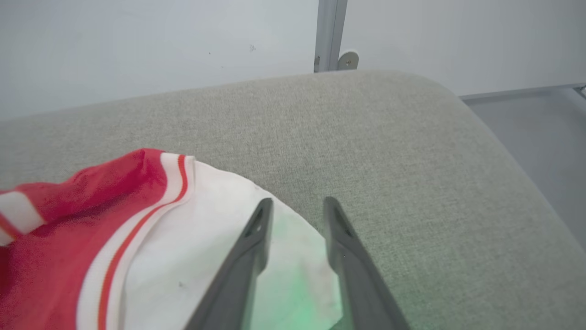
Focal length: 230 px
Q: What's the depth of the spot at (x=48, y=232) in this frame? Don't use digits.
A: One hundred fifty-seven millimetres.
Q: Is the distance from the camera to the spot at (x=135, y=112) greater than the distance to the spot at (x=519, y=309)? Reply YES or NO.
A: YES.
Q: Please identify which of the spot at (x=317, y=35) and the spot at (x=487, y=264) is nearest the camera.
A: The spot at (x=487, y=264).
